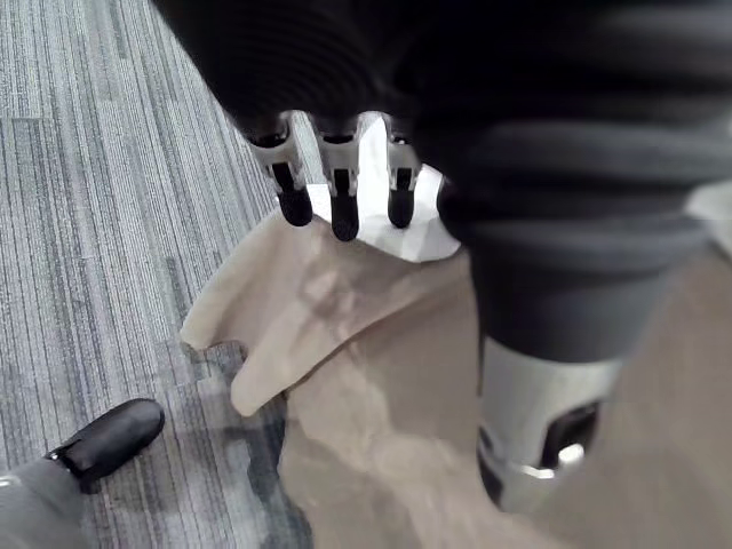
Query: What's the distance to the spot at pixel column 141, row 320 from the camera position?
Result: 53.5cm.
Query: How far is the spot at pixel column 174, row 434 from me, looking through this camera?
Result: 51.5cm.
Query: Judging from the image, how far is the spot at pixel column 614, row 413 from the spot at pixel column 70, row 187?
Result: 73.8cm.
